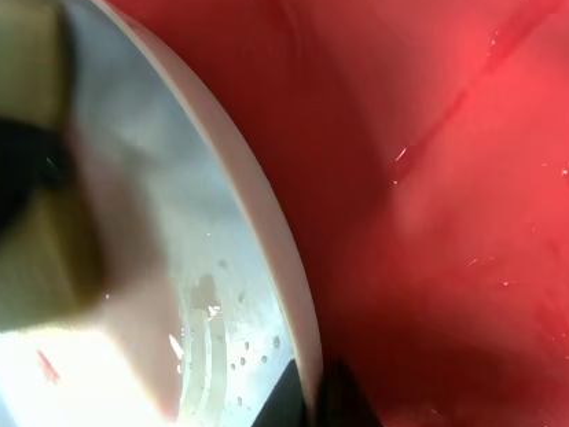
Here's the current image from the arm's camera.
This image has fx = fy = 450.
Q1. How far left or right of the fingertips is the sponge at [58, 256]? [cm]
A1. Maybe 6.7 cm to the left.

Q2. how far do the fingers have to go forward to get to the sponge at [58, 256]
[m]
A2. 0.027 m along the approach axis.

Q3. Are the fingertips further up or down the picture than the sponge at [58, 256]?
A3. In the picture, the fingertips appear further down.

